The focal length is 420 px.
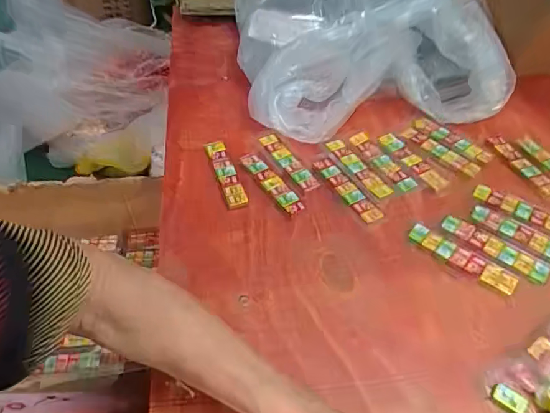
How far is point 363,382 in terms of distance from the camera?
393 mm

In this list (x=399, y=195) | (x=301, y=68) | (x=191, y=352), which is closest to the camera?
(x=191, y=352)

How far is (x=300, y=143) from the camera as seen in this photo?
1.915ft

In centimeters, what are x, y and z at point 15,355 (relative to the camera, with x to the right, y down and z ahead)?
(-17.1, 9.8, 28.2)

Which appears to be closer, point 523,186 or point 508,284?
point 508,284

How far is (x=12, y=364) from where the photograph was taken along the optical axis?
0.937 feet

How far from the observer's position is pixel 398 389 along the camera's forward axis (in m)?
0.389

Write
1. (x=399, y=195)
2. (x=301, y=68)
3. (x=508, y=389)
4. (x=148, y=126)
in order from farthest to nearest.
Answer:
(x=148, y=126) > (x=301, y=68) > (x=399, y=195) > (x=508, y=389)

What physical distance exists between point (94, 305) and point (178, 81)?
51.3cm

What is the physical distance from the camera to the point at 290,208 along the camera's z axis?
0.516 m

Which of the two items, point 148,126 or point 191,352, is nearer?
point 191,352

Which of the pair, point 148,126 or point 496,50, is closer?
point 496,50

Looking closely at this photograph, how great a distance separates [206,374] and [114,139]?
129.1 centimetres

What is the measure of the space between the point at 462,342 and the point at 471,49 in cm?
40.5

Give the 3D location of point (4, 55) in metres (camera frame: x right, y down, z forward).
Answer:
(-0.930, -0.518, 1.408)

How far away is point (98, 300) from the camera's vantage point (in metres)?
0.314

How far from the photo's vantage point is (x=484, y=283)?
0.456 meters

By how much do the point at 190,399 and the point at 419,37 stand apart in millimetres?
532

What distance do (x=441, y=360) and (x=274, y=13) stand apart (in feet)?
1.767

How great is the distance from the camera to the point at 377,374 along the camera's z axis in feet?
1.304

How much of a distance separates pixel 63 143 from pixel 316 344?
52.29 inches

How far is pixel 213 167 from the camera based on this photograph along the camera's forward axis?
0.556 m

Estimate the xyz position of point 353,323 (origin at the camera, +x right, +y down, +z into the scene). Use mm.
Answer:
(79, 117, 430)
